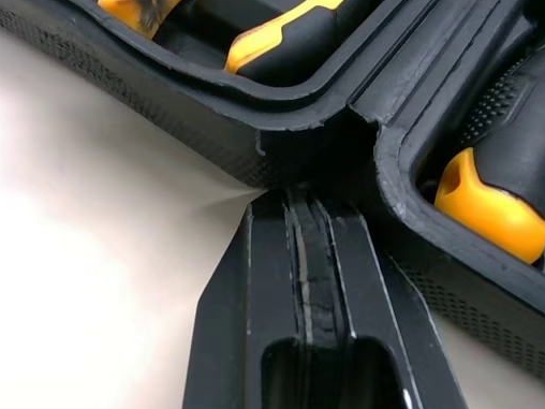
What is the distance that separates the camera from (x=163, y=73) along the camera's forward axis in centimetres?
7.4

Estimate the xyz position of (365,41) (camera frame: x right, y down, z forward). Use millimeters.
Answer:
(18, -31, 79)

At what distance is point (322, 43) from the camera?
9.1 cm

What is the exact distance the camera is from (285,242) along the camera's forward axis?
0.214 feet

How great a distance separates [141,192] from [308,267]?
5.8 cm

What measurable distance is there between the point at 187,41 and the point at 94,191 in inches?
1.99

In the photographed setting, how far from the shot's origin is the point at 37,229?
99 mm

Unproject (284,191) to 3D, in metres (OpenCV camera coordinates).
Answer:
(0.002, -0.002, 0.076)

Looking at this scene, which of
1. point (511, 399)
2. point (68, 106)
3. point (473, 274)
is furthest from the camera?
point (68, 106)

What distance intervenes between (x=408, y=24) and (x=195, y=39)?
0.205 ft

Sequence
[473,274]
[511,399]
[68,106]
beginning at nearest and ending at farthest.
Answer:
1. [473,274]
2. [511,399]
3. [68,106]

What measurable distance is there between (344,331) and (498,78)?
0.229 feet

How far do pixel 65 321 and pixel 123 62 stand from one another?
5.4 centimetres

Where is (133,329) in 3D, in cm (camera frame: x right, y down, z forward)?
(-2.9, 2.6, 8.8)

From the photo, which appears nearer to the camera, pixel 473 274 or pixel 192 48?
pixel 473 274

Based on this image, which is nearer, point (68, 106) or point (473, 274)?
point (473, 274)

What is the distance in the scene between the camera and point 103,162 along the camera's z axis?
108 millimetres

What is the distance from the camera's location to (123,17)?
97 millimetres

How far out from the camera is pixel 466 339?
8.6 cm

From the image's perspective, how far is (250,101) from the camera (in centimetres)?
7.1

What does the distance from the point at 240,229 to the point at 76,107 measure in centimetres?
7.3

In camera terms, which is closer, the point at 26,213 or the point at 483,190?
the point at 483,190

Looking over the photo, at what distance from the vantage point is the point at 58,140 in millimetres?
111
